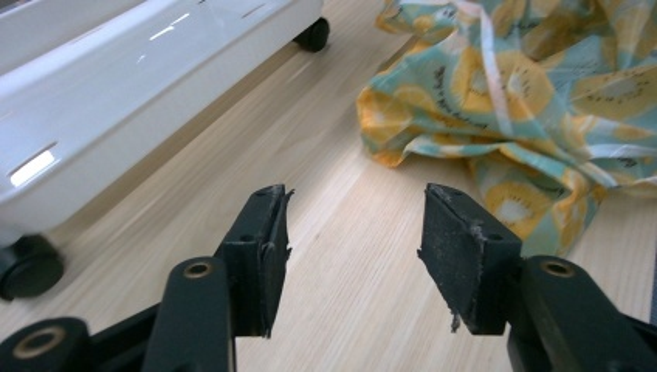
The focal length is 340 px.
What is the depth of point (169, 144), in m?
0.29
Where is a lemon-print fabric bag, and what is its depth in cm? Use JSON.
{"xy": [518, 89], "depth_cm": 18.4}
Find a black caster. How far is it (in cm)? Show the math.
Location: (310, 39)
Opposite edges: (304, 48), (327, 25)
Size in pixels = sqrt((327 - 304)^2 + (48 - 25)^2) = 33 px
True size ≈ 3.3 cm
Distance from the camera = focal length * true size / size in pixels = 340 * 3.3 / 33 = 34.0 cm
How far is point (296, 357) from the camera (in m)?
0.19
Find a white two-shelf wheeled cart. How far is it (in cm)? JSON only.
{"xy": [107, 62], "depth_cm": 30.9}
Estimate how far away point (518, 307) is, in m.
0.07
